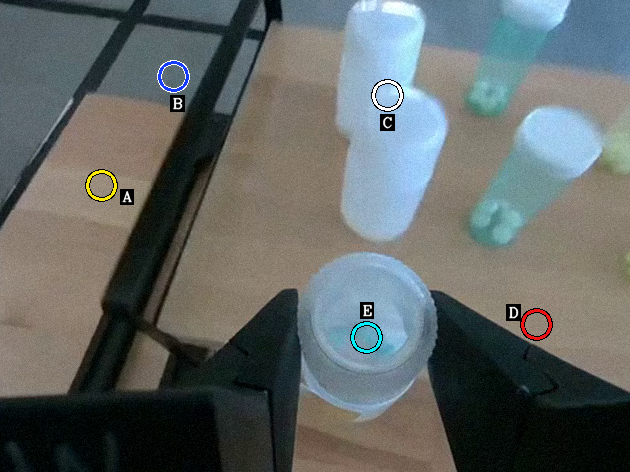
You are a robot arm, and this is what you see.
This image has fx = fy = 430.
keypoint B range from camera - 1.62 m.
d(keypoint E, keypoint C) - 0.09 m.
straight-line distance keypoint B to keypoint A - 1.41 m.
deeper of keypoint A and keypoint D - Keypoint A.
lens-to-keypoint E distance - 0.09 m.
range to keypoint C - 0.15 m.
